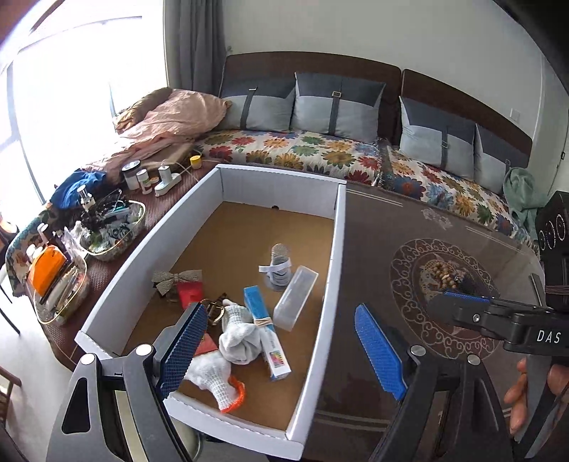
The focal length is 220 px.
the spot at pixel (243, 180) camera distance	515 mm
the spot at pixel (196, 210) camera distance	458 mm
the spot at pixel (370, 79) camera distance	1037 mm
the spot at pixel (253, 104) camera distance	1210 mm
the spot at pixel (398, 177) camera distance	869 mm
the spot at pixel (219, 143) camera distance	1123 mm
